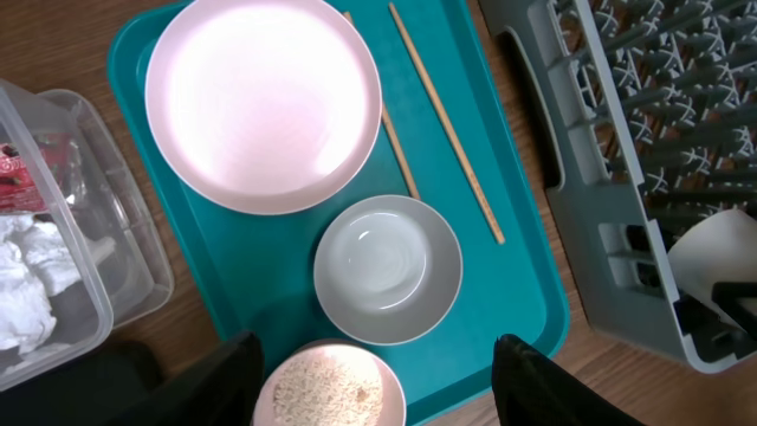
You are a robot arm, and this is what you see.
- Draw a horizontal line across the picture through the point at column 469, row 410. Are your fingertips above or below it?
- above
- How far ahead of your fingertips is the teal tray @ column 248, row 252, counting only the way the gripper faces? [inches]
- 8.4 in
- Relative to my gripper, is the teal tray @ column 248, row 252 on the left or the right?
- left
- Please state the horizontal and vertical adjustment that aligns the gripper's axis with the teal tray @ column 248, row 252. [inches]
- 4.5 in to the left and 4.1 in down
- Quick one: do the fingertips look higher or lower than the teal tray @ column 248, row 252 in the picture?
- lower
